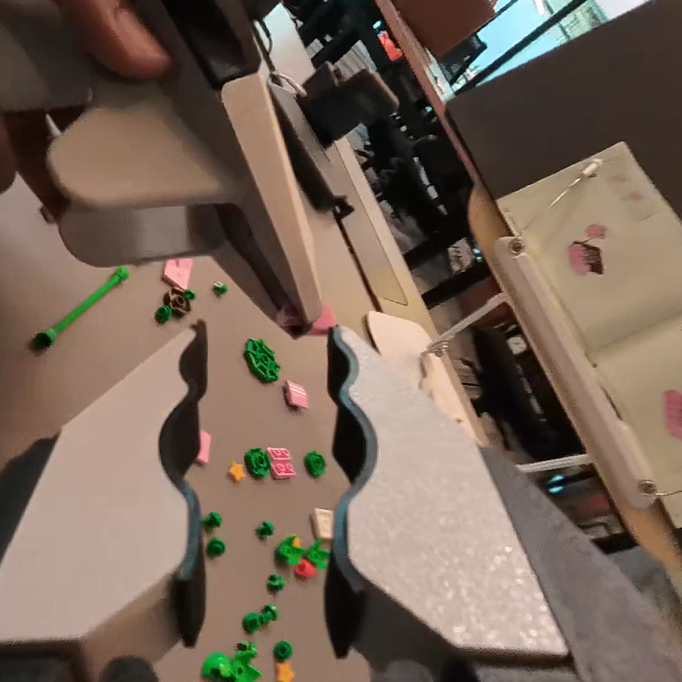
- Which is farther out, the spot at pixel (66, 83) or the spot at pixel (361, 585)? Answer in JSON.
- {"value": "spot at pixel (66, 83)"}
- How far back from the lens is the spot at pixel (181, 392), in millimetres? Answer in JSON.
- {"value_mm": 101}
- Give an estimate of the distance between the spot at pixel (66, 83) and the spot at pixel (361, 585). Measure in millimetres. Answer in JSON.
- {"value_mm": 155}
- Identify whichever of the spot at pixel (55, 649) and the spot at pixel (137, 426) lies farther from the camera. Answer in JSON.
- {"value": "spot at pixel (137, 426)"}
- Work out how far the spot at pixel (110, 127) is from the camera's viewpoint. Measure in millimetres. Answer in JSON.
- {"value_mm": 137}
